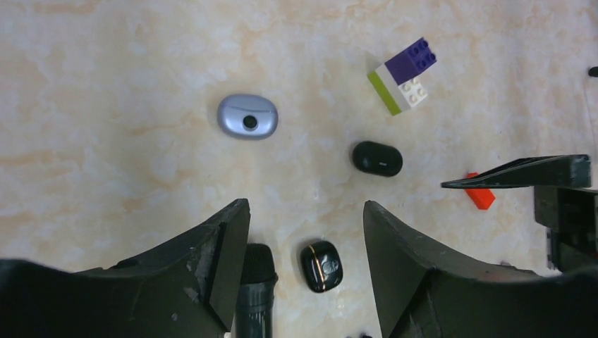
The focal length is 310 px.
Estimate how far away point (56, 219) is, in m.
0.270
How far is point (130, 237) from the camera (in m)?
0.289
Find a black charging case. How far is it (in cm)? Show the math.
Position in the image: (321, 265)
Opposite edges: (314, 242), (329, 289)
Span in pixels = sqrt((329 - 314)**2 + (289 - 242)**2) = 49 px
Physical span ~ 5.3 cm
Depth = focal length * physical span / span in pixels = 310 * 5.3 / 49 = 33.5 cm
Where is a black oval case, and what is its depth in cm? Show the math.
Position in the image: (377, 158)
Opposite edges: (351, 153), (402, 164)
Span in pixels = sqrt((402 - 351)**2 + (164 - 153)**2) = 52 px
Physical span ~ 6.5 cm
Depth = focal length * physical span / span in pixels = 310 * 6.5 / 52 = 38.8 cm
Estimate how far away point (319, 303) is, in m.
0.346
